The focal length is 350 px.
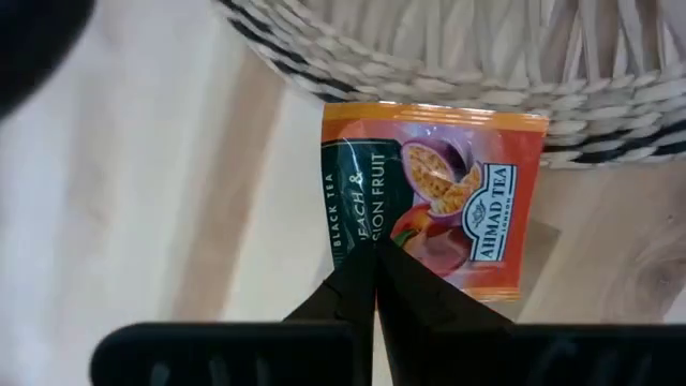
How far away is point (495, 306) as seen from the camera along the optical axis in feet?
0.48

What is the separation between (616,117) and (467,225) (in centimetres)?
6.6

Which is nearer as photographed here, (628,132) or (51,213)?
(628,132)

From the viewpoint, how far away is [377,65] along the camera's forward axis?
5.61 inches

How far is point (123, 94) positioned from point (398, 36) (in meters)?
0.15

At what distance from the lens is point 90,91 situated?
0.654 feet

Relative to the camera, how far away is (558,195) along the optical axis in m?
0.13

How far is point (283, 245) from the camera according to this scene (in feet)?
0.57

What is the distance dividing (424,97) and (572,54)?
5.2cm

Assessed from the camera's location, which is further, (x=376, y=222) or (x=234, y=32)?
(x=234, y=32)

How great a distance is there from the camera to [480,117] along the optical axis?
0.357 feet

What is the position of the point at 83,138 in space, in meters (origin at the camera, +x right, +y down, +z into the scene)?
(-0.158, -0.035, 0.207)

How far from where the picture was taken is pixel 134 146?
0.20 metres

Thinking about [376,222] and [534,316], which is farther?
[534,316]

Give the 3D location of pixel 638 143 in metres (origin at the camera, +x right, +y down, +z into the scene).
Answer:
(0.102, -0.018, 0.119)

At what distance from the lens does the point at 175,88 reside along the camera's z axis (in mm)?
180

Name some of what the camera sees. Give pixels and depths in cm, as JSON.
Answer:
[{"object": "orange square peach-and-passion-fruit tea sachet", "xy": [435, 198], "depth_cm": 10.9}]

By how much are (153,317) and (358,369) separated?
0.718 ft
